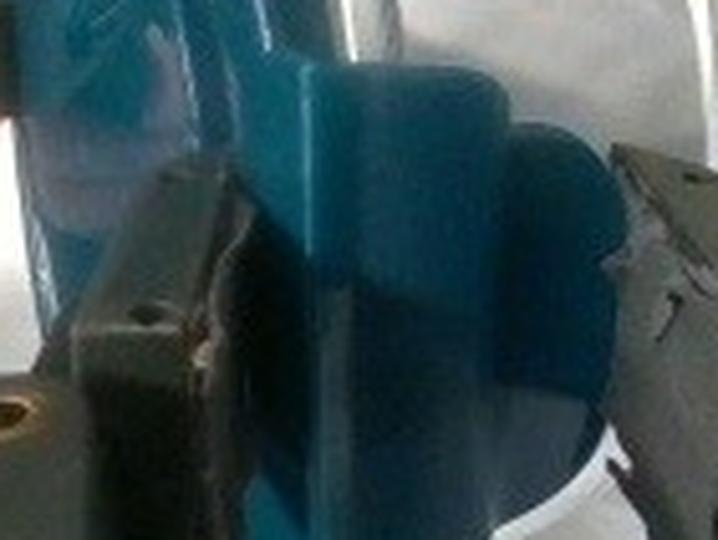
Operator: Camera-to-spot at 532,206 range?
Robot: 4.0 inches, roughly.
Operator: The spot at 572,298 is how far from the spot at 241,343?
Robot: I get 1.2 inches.
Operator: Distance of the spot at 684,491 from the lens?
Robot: About 3.3 inches from the camera.
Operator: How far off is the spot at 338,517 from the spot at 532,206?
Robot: I get 1.3 inches.
